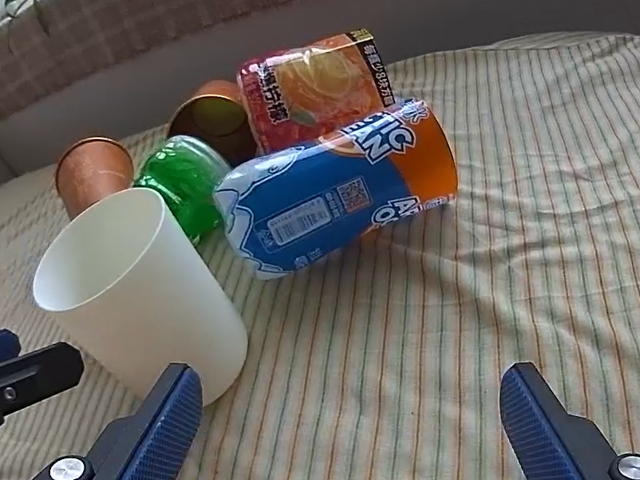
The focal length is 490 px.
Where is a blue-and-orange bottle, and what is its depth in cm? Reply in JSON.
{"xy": [337, 196], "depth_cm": 24.6}
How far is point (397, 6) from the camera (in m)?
0.493
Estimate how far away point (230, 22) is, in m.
0.516
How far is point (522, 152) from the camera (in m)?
0.296
